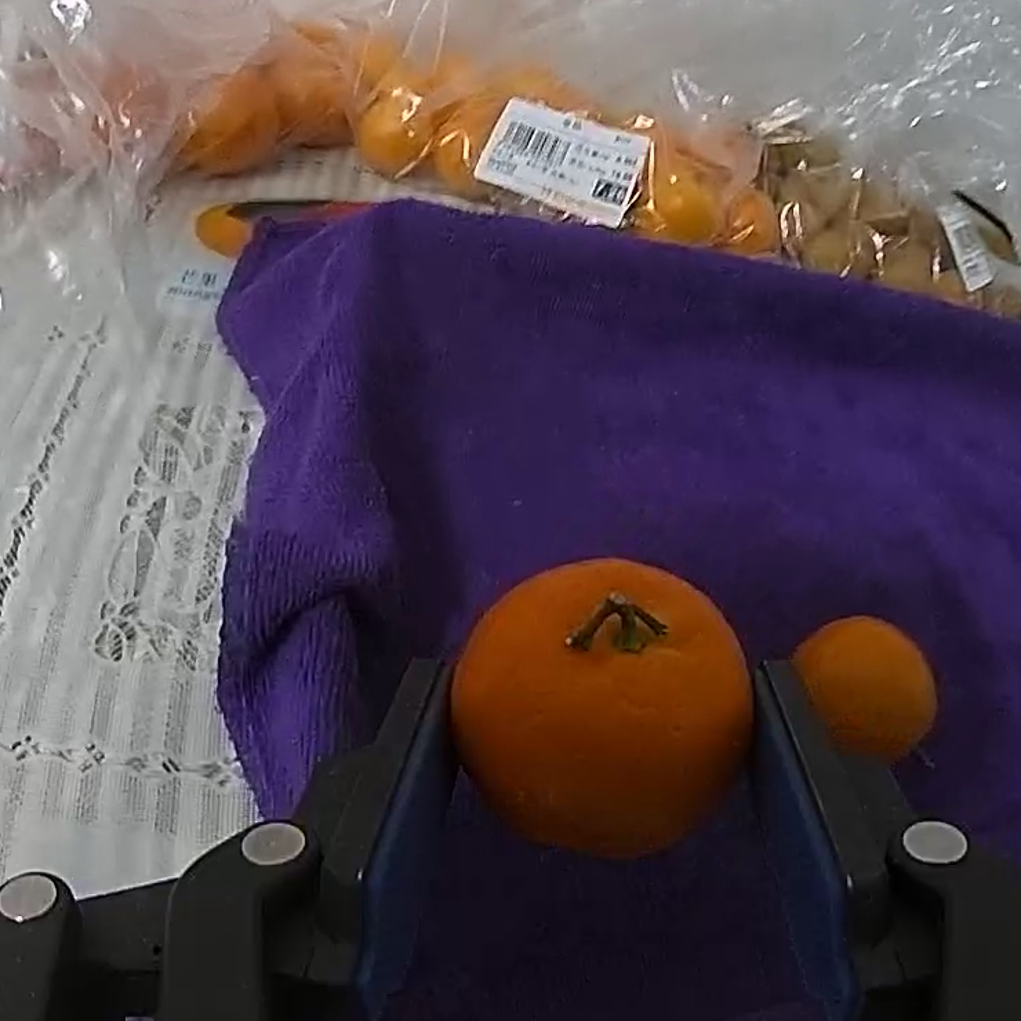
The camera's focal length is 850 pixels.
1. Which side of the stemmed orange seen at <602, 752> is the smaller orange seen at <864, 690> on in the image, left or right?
right
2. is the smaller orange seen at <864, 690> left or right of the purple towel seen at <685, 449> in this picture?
right
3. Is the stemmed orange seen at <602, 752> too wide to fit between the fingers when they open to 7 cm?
no
